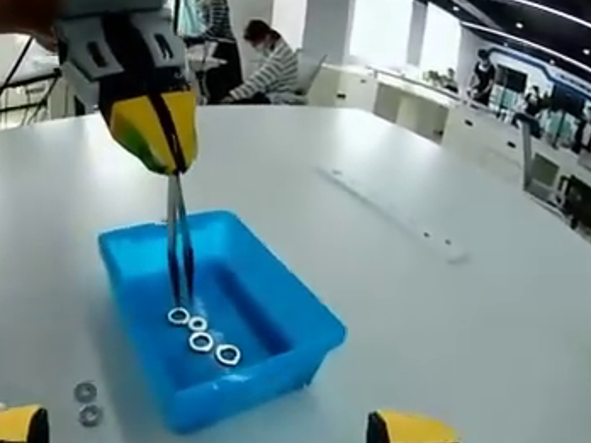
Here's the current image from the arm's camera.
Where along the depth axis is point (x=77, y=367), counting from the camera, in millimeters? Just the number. 198
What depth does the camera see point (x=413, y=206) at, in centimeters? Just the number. 56.5
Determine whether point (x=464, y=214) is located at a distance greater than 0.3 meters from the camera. Yes.
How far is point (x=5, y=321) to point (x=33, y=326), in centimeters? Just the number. 2.7
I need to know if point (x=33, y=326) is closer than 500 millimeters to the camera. Yes.
